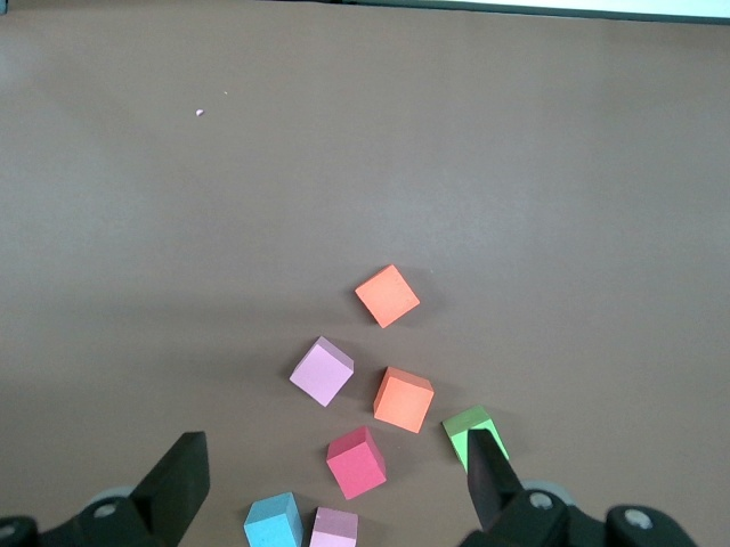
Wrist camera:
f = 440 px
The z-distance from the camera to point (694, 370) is 620 millimeters.
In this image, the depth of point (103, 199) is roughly 620 millimeters.
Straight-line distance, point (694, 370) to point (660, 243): 188 millimeters.
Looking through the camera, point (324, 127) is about 611 millimeters away.
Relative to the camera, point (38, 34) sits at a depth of 609 millimeters.
